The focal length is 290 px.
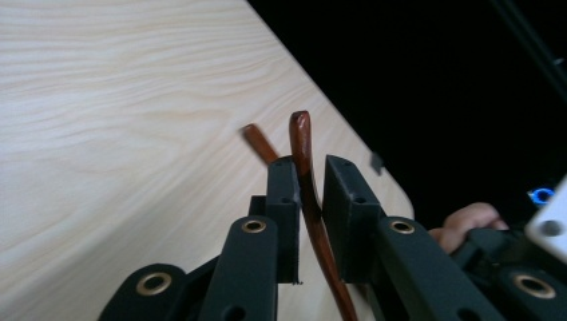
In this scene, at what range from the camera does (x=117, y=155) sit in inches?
5.33

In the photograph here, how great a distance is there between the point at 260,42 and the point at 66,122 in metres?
0.258

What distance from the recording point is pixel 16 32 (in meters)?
0.134

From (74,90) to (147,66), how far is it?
55mm

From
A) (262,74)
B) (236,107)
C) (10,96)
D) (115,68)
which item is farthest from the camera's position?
(262,74)

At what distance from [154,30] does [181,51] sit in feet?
0.074

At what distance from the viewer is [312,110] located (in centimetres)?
34.0

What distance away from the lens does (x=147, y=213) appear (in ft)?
0.428

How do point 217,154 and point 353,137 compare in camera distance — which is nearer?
point 217,154

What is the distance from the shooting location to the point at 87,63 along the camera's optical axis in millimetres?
152

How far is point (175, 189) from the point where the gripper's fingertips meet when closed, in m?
0.074

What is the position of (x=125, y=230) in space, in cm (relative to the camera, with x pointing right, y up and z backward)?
(-6.6, -2.9, -12.0)

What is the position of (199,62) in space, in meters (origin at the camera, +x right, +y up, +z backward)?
(-0.066, 0.078, -0.230)

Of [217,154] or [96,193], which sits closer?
[96,193]

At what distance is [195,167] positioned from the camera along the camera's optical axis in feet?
0.544

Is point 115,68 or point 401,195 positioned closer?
point 115,68

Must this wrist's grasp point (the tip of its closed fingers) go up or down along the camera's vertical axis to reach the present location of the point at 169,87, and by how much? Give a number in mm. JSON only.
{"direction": "up", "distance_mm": 55}

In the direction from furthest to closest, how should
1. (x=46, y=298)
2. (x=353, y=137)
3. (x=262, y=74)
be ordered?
(x=353, y=137)
(x=262, y=74)
(x=46, y=298)

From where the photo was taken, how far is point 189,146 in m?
0.172

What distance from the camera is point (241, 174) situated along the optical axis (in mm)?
190

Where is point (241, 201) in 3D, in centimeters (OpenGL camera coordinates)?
(-2.6, -2.5, -17.7)

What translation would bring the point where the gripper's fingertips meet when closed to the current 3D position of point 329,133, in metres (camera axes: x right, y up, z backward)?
(0.044, 0.040, -0.225)

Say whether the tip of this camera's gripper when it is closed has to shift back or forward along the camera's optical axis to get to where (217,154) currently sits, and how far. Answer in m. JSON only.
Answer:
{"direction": "forward", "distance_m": 0.071}

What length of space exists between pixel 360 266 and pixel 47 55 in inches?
6.59

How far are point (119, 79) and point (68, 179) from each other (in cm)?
7.1

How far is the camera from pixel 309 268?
186 millimetres

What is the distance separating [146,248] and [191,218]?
0.028m
